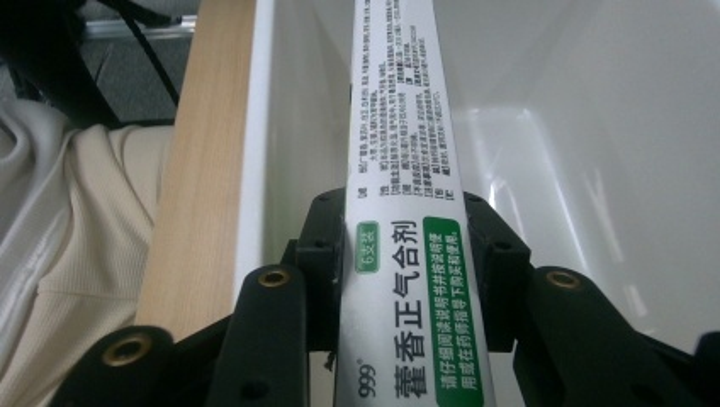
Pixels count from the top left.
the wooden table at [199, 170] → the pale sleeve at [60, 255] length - 0.124 m
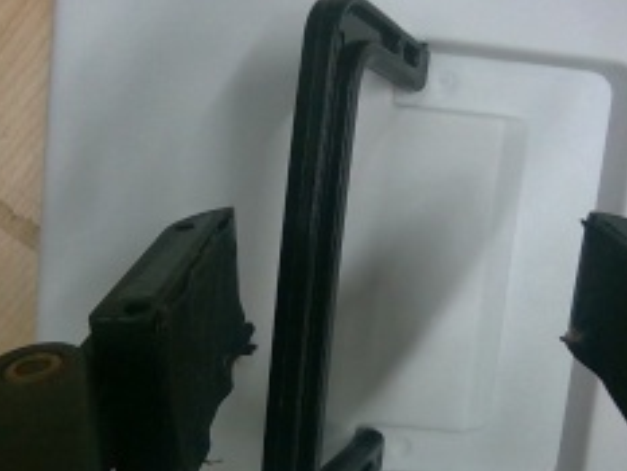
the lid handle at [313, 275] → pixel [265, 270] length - 0.069 m
